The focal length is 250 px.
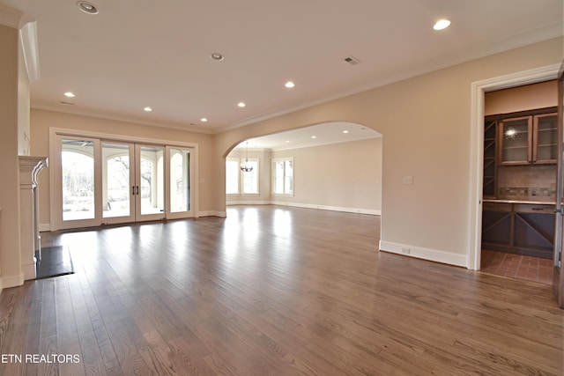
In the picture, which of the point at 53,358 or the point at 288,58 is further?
the point at 288,58

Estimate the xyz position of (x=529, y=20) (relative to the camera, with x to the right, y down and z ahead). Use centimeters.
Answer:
(275, -186, 280)

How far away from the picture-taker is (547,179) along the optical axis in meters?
4.38

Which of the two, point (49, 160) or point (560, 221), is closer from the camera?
point (560, 221)

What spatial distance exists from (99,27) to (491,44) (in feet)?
15.9

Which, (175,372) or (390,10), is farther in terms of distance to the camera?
(390,10)

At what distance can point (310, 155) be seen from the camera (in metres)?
11.5

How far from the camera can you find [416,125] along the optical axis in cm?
401

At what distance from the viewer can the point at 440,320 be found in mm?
2230

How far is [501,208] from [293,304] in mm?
4409

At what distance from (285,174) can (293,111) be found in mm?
7023

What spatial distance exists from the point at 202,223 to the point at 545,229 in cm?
749

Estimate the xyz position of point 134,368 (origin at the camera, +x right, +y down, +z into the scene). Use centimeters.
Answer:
(-95, 116, 162)

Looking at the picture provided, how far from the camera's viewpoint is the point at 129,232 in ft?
19.3

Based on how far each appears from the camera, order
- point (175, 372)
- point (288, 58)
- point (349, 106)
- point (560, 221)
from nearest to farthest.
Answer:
point (175, 372), point (560, 221), point (288, 58), point (349, 106)

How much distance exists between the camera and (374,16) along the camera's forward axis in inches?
106

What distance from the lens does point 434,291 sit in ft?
9.24

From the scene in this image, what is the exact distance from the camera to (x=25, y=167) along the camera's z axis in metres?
3.00

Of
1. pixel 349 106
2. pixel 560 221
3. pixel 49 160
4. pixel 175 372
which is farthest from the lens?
pixel 49 160

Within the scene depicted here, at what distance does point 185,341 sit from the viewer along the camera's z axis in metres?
1.90

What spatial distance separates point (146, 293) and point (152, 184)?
18.7 ft

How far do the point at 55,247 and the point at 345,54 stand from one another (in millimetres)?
5899

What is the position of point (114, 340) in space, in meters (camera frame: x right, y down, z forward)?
(-1.27, 1.16, 1.91)
